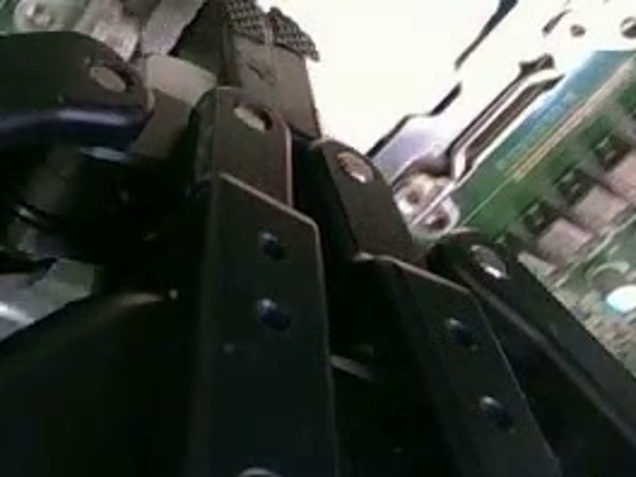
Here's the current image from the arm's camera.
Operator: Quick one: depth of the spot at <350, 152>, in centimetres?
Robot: 13 centimetres
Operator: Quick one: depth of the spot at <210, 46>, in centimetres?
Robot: 14 centimetres
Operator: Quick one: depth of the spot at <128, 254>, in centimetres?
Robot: 11 centimetres
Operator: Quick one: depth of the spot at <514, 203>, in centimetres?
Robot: 21 centimetres
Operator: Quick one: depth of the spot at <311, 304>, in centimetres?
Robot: 9 centimetres
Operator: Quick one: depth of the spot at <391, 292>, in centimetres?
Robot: 10 centimetres
